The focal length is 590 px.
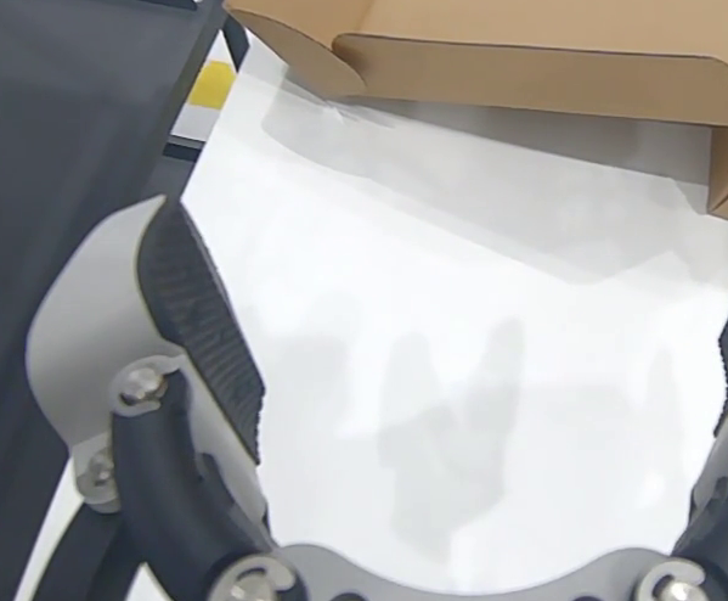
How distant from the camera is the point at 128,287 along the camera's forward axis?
0.099m

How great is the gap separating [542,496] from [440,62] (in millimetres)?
191

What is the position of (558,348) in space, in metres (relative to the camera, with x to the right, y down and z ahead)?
(0.090, 0.023, 0.266)

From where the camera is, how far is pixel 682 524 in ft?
0.792

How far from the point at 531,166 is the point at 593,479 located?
0.154 m

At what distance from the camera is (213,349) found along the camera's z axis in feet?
0.359

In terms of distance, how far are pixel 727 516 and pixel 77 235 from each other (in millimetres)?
491

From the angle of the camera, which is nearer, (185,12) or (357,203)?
(357,203)

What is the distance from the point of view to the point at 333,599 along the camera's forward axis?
2.73 inches

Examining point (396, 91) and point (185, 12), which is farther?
point (185, 12)

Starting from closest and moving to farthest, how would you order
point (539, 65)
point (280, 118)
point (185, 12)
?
point (539, 65)
point (280, 118)
point (185, 12)

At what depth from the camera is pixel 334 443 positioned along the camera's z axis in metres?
0.260

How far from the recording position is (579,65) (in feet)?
0.711

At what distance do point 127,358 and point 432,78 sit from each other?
8.04 inches

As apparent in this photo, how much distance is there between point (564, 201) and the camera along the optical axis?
0.941ft

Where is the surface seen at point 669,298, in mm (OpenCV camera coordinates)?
(147, 0, 269)

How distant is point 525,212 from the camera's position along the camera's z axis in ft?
0.942

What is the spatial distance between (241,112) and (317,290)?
0.110m

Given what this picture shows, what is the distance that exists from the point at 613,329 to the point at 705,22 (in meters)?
0.155

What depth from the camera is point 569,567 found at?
241mm

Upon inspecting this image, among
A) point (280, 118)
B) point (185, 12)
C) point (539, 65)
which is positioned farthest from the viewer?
point (185, 12)

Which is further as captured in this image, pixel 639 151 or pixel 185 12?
pixel 185 12

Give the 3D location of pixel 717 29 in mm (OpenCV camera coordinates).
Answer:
(167, -127, 242)
